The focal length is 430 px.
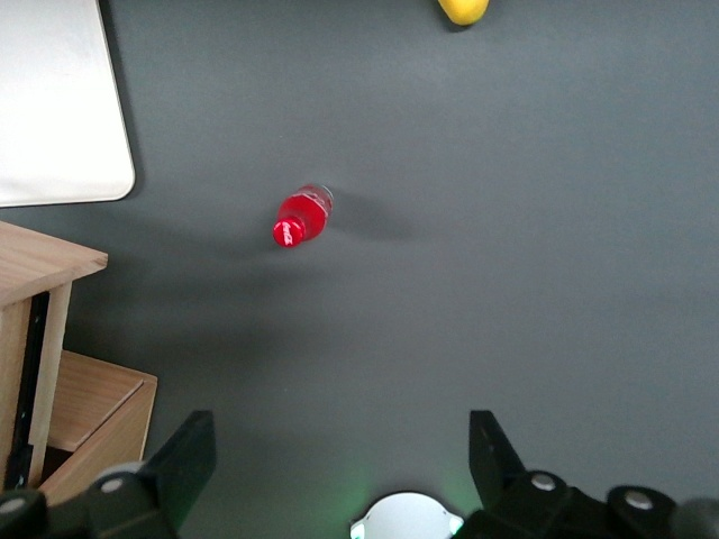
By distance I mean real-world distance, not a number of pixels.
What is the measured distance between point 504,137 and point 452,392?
37.6 centimetres

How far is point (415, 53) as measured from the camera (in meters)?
0.522

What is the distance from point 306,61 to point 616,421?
69.6 cm

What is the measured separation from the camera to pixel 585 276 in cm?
60.5

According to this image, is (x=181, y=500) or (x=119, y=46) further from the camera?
(x=119, y=46)

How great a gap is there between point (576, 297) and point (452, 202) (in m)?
0.229

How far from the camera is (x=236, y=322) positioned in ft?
2.060

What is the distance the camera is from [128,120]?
545 millimetres

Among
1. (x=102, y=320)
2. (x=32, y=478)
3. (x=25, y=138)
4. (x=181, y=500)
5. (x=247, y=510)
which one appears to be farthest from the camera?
(x=247, y=510)

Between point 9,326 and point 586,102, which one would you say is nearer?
point 9,326

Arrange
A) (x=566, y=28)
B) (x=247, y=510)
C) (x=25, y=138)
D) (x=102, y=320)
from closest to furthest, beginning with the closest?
(x=566, y=28) → (x=25, y=138) → (x=102, y=320) → (x=247, y=510)

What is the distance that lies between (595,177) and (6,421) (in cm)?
69.2

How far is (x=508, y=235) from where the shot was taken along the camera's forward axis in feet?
1.929

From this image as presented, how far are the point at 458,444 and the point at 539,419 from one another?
0.434 feet

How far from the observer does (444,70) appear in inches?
20.75

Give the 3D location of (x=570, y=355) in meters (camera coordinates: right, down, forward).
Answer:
(0.305, 0.127, 0.641)

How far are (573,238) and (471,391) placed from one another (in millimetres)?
269

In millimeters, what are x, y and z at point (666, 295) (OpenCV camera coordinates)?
(432, 37, 613)

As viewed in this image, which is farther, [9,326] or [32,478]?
[32,478]

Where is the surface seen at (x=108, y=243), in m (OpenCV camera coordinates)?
(-0.354, -0.037, 0.593)

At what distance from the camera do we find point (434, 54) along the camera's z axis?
52.2cm

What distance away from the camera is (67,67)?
1.724ft

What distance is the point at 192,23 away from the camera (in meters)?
0.512
